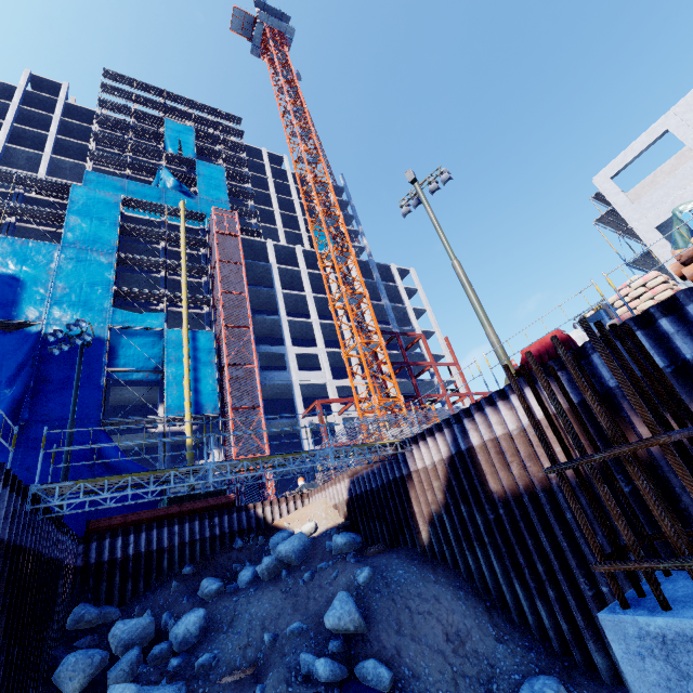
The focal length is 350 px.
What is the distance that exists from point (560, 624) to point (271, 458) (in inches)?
363

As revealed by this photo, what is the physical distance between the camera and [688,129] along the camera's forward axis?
16891 mm

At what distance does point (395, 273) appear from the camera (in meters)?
53.7

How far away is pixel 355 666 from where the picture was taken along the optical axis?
9500mm

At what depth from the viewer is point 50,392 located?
2384 cm

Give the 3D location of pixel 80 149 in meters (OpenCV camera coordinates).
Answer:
(-34.36, -25.40, 44.78)

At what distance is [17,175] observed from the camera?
31.5 meters

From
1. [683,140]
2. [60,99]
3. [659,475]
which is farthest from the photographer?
[60,99]

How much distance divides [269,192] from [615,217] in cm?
4791

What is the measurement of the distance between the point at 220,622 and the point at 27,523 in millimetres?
8720

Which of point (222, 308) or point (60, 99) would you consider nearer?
point (222, 308)

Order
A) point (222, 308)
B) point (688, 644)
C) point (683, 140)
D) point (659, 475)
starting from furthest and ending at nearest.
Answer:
1. point (222, 308)
2. point (683, 140)
3. point (659, 475)
4. point (688, 644)

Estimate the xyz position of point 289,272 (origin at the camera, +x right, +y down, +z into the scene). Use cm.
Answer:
(-731, -953, 4453)

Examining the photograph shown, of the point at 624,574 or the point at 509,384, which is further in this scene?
the point at 509,384

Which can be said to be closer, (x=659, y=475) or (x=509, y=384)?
(x=659, y=475)

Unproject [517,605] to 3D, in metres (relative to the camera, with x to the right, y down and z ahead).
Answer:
(4.94, 7.51, 10.04)

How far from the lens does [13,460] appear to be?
2119 centimetres

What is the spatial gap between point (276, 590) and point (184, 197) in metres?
45.8

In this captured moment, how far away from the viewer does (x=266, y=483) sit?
26484 millimetres

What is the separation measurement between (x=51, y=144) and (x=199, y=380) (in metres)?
37.6

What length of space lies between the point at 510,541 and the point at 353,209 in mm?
63536

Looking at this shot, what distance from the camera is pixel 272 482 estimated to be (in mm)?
26422

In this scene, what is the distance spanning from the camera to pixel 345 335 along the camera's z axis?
4225 cm
